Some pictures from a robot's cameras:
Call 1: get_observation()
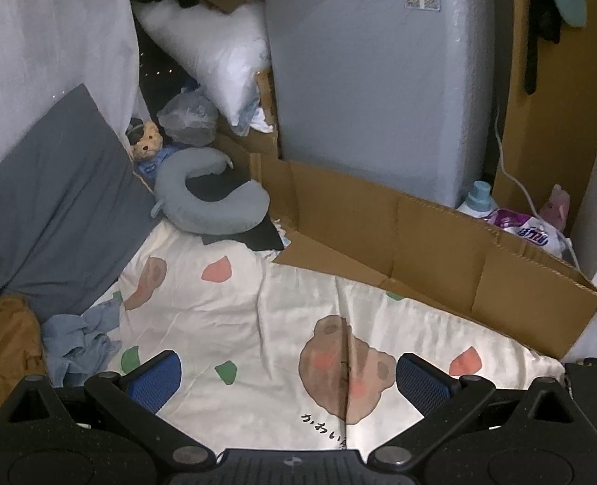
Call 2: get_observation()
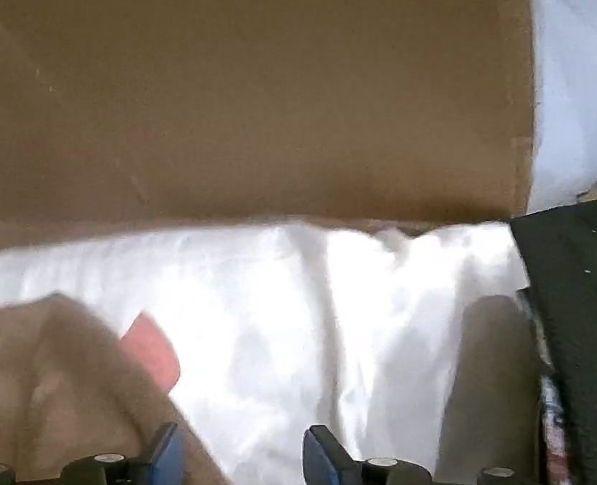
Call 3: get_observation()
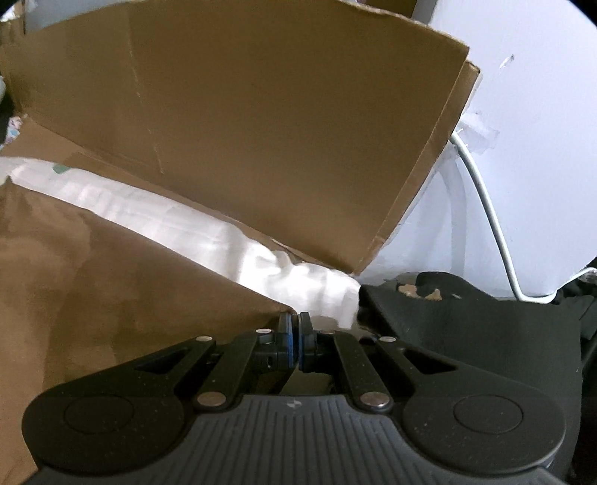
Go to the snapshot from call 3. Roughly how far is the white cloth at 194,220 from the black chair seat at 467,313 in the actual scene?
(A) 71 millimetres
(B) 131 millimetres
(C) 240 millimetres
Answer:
C
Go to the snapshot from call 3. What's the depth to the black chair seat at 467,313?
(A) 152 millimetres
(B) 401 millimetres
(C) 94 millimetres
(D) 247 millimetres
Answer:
A
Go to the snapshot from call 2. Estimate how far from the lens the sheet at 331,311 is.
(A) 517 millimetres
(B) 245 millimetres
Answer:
B
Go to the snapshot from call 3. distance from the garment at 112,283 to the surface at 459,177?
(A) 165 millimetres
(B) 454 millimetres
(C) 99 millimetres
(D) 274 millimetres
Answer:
D
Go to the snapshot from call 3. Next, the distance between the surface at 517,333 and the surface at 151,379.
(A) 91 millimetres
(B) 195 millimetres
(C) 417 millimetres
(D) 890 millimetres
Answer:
B
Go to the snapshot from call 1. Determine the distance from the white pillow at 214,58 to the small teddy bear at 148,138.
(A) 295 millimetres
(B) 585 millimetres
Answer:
A
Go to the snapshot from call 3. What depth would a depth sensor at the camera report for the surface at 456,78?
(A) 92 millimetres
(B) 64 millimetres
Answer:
A
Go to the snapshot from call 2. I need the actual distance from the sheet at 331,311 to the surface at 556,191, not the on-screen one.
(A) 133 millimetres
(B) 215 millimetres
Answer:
A
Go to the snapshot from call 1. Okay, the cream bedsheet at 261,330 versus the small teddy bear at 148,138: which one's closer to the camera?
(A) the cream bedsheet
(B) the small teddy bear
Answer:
A
